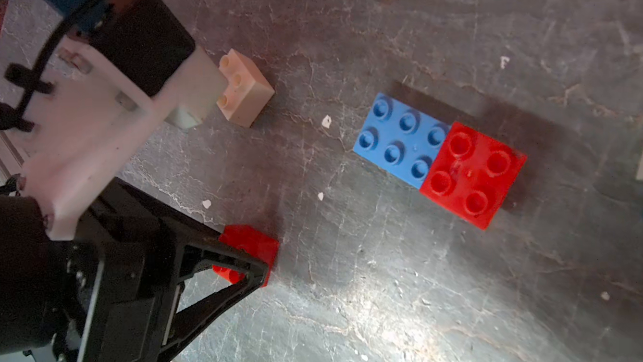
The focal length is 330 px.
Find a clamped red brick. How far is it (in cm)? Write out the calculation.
Position in the image: (477, 165)
Opposite edges: (437, 157), (506, 193)
Span in the image = sqrt((506 - 437)**2 + (193 - 157)**2) = 78 px
Real span ~ 3.1 cm
Distance from the camera = focal length * real span / span in the image = 330 * 3.1 / 78 = 13.1 cm
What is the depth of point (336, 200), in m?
0.20
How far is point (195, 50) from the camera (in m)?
0.14
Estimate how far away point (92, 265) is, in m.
0.12
